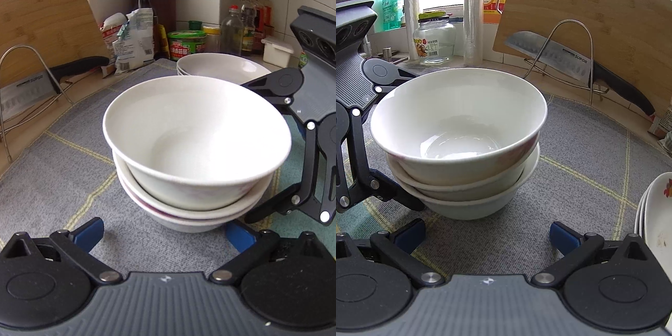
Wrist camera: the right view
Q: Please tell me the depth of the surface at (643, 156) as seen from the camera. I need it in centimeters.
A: That's 23.8 centimeters.
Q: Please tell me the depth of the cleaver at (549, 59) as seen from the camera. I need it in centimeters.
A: That's 30.1 centimeters.
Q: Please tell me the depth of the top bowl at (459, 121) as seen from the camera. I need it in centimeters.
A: That's 15.2 centimeters.
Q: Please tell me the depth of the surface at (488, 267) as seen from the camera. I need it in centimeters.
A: That's 12.9 centimeters.
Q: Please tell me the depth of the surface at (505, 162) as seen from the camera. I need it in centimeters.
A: That's 8.8 centimeters.
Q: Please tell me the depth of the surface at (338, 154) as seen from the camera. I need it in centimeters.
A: That's 9.5 centimeters.
